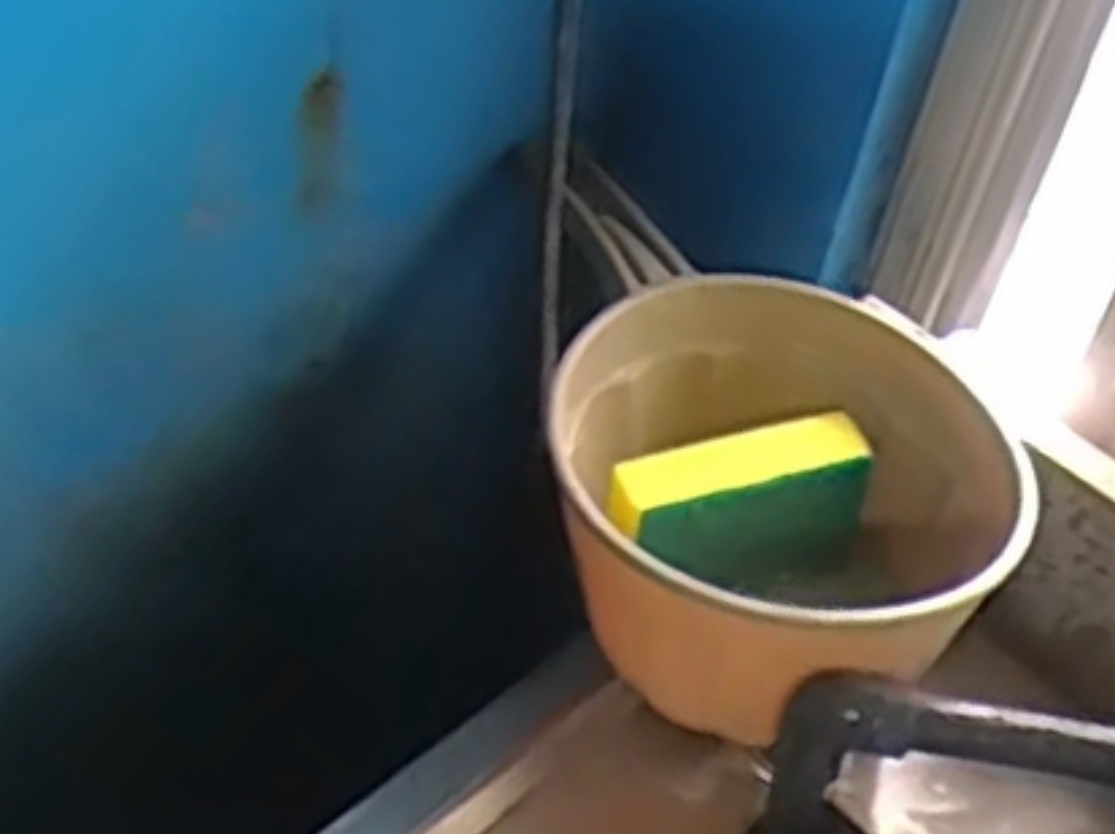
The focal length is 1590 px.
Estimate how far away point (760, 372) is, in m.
0.569
